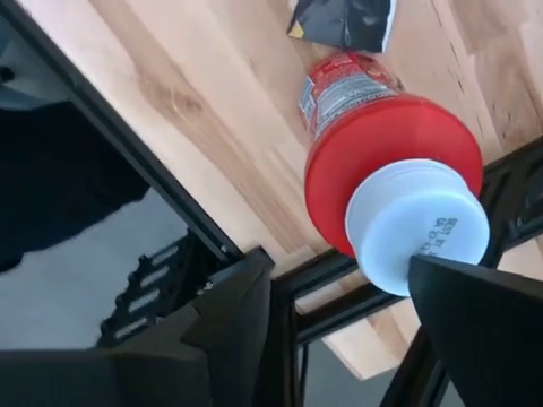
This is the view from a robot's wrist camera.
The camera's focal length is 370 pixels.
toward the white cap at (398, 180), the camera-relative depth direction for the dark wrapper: closer
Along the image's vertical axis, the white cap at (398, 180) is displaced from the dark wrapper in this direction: down.
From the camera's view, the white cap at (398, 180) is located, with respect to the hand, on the right.
